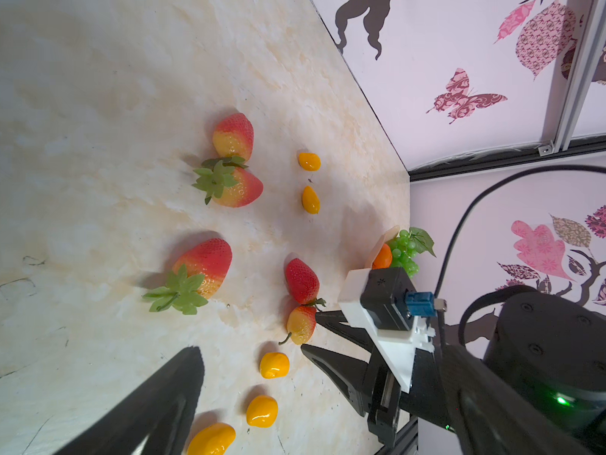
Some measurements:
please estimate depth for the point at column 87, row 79 17.9 cm
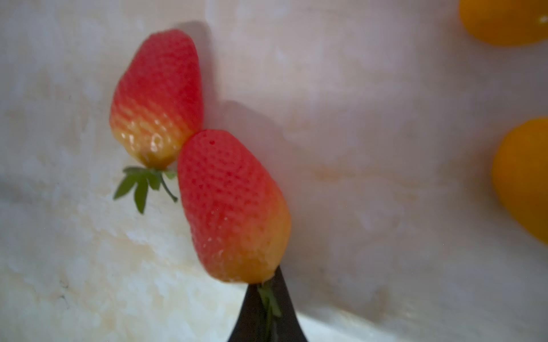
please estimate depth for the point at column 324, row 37 8.4 cm
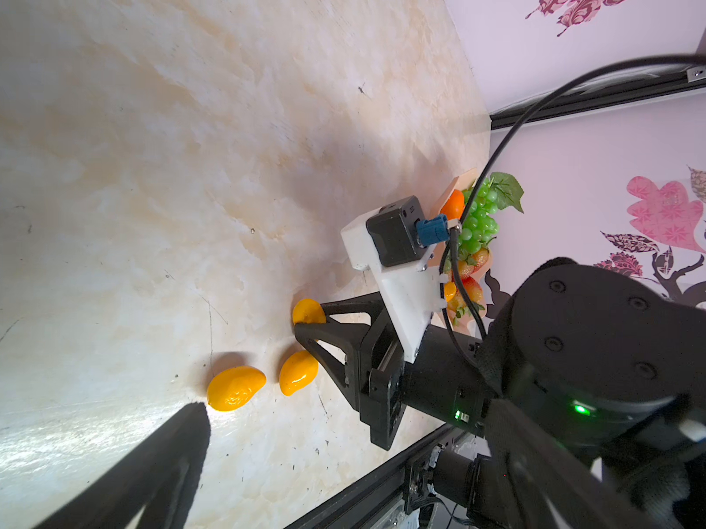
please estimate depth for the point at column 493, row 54 67.2 cm
